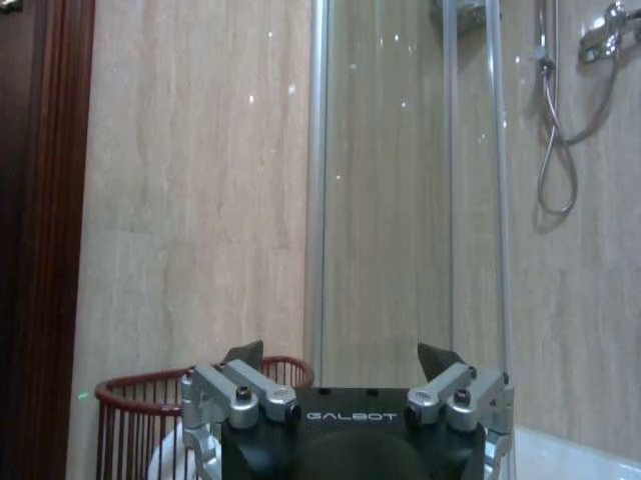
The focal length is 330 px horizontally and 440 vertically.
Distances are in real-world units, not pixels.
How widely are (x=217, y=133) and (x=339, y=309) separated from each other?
0.407 meters

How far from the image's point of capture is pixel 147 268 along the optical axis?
60.1 cm

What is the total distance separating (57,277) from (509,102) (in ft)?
4.458

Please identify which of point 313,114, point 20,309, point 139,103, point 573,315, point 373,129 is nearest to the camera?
point 20,309

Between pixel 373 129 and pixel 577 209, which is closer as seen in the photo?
pixel 373 129

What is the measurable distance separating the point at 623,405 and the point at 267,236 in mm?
1141

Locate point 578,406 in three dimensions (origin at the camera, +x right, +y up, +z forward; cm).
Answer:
(83.2, -39.3, 107.9)

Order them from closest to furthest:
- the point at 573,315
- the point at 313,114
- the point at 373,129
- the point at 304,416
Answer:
the point at 304,416, the point at 373,129, the point at 313,114, the point at 573,315

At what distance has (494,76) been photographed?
60.3 centimetres

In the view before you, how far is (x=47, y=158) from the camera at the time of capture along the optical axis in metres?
0.510

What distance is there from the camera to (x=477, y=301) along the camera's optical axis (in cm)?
58.6

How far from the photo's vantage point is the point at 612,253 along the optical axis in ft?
3.476

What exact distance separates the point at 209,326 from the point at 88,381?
0.207 meters

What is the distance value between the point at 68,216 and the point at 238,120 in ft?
1.163

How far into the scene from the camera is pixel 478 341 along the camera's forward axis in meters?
0.580

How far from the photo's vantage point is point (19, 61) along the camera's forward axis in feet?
1.722

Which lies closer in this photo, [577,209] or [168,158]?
[168,158]

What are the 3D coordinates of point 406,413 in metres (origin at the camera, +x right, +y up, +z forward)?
(0.031, -0.048, 0.127)

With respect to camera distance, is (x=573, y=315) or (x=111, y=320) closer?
(x=111, y=320)

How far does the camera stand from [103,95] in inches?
22.45

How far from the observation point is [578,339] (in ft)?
3.587

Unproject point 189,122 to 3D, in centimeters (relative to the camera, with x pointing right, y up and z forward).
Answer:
(-27.5, 19.0, 66.6)

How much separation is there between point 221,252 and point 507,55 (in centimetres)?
125.3
